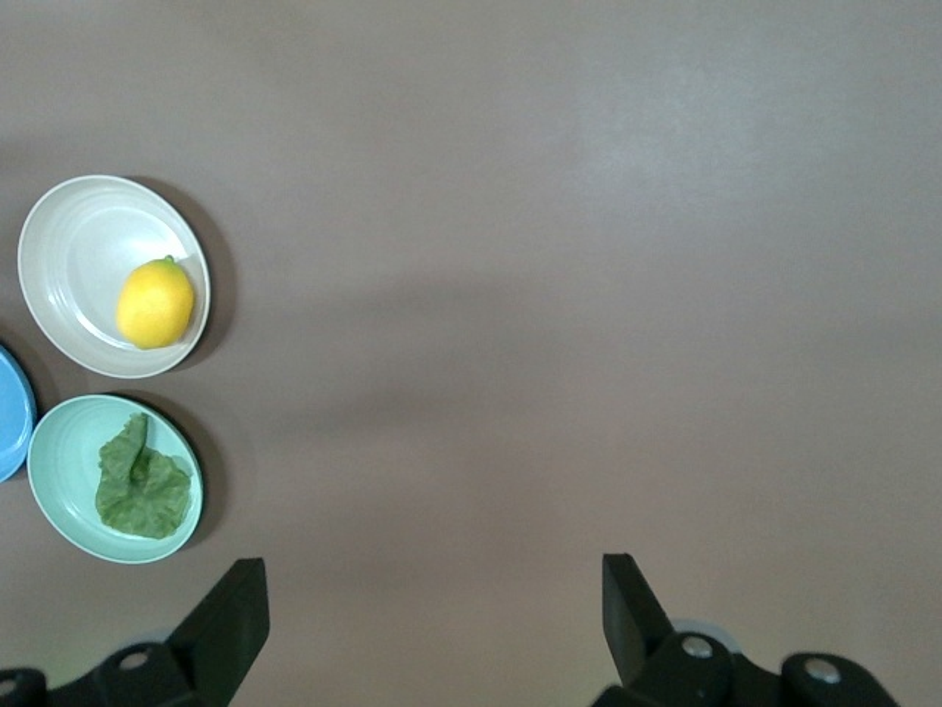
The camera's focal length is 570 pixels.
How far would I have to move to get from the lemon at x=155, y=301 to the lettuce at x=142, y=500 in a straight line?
24.9 centimetres
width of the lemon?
7.9 centimetres
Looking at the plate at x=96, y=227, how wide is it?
19.7 centimetres
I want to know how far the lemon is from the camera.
51.7 centimetres
